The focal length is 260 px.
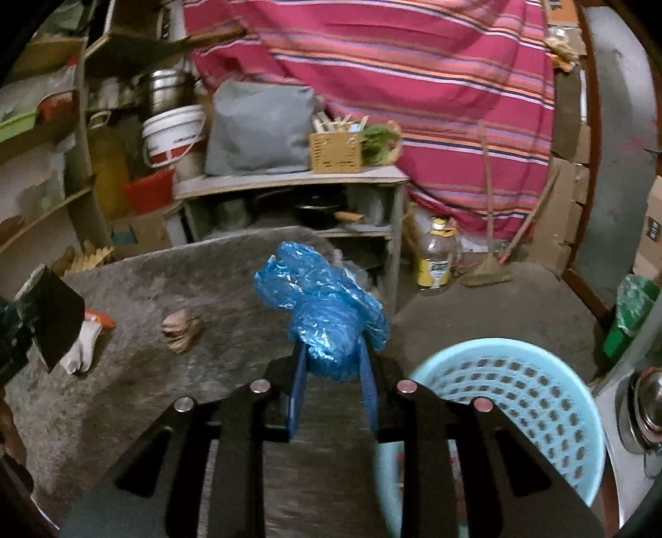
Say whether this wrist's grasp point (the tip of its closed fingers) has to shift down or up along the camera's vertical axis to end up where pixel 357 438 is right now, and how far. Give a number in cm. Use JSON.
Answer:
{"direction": "down", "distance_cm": 9.5}

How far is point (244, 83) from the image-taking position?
68.4 cm

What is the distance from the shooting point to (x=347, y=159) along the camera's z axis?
0.711 m

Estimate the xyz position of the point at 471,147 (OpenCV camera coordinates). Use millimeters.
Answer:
(668, -599, 978)

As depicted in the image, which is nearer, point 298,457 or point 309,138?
point 298,457

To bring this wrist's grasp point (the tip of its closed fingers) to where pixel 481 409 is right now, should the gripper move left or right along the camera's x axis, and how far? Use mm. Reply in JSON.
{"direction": "right", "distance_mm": 45}

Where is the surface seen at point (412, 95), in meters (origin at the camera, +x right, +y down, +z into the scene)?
(0.346, -0.757, 0.862)

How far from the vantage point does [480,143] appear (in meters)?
0.963

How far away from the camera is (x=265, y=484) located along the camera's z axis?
13.6 cm

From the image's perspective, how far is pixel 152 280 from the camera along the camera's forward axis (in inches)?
15.18

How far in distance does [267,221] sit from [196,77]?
31.62 inches

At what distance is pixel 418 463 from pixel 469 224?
1358 mm

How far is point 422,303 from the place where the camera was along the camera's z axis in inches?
40.97

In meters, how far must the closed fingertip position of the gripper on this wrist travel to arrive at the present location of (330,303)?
0.021

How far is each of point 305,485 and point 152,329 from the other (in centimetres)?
28.3

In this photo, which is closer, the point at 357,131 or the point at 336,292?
the point at 336,292

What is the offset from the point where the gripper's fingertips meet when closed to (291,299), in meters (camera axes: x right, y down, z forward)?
(-0.026, -0.020, 0.026)

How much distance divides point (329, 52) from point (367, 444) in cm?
120.5

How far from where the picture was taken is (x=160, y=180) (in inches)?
28.11

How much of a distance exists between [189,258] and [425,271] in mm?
902

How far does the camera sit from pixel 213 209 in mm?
891

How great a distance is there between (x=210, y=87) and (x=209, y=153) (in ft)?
1.305

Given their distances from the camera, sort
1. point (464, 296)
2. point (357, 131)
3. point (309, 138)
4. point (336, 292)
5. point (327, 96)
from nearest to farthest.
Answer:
point (336, 292), point (357, 131), point (309, 138), point (327, 96), point (464, 296)

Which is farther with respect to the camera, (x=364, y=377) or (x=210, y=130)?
(x=210, y=130)

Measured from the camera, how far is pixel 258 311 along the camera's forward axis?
0.307 meters

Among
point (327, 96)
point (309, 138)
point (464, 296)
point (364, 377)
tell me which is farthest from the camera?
point (464, 296)

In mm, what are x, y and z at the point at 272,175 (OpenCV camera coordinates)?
(-201, -326, 795)
